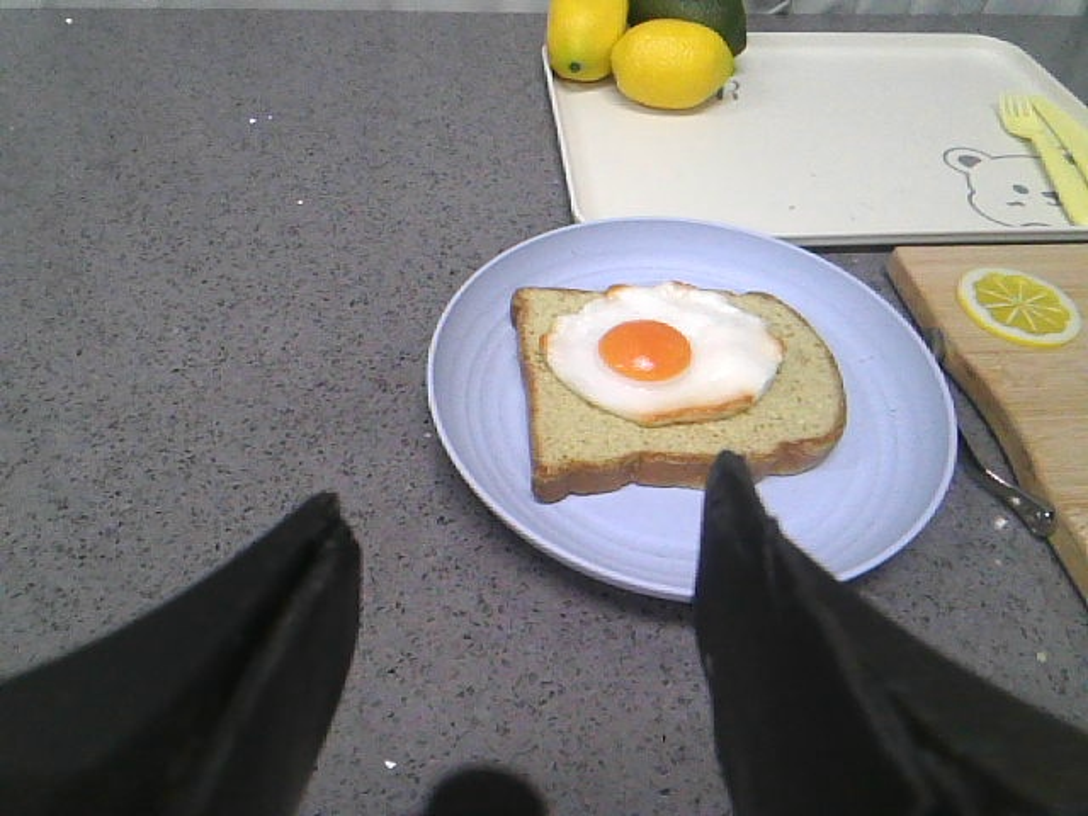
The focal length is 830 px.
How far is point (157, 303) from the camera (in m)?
0.427
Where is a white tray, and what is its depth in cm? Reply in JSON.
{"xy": [852, 136], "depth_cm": 57.5}
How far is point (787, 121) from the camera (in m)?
0.587
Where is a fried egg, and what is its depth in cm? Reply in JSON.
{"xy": [658, 356], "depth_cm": 36.2}
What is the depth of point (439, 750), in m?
0.275
